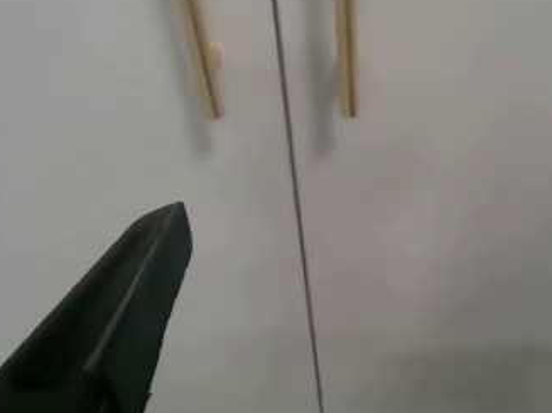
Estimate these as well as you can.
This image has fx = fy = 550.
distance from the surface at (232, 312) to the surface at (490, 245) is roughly 23.1 centimeters
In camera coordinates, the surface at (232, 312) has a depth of 49.4 centimeters.
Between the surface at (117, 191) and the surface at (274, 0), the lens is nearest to the surface at (274, 0).
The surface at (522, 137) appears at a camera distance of 35.2 centimeters.
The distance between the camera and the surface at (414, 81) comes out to 33.4 centimeters.
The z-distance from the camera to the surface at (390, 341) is 51.5 centimeters.
